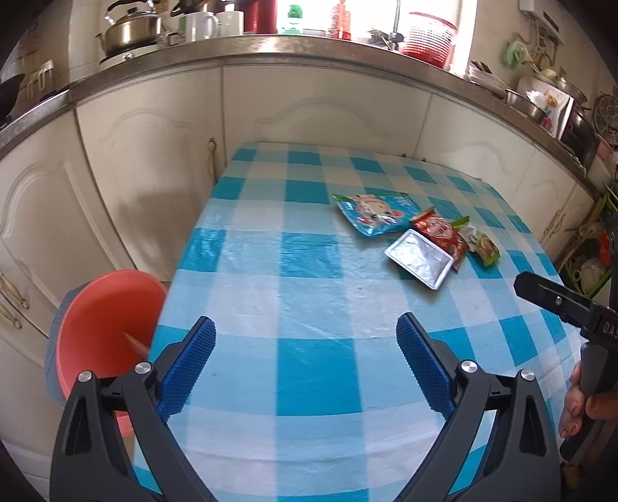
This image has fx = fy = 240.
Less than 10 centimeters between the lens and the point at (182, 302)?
No.
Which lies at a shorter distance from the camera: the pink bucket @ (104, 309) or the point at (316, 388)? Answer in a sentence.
Between the point at (316, 388) and the pink bucket @ (104, 309), the nearer to the camera turns out to be the point at (316, 388).
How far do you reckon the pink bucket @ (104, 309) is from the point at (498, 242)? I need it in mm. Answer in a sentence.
Going straight from the pink bucket @ (104, 309) to the point at (498, 242) covers 630 millimeters.
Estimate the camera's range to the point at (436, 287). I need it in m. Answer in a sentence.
From the viewpoint of this photo, the point at (436, 287) is 0.195 meters away.
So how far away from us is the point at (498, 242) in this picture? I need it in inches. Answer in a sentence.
Along the camera's viewing axis, the point at (498, 242) is 11.1 inches out.
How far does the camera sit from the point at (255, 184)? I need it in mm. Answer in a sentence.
The camera is separated from the point at (255, 184) by 304 millimeters.
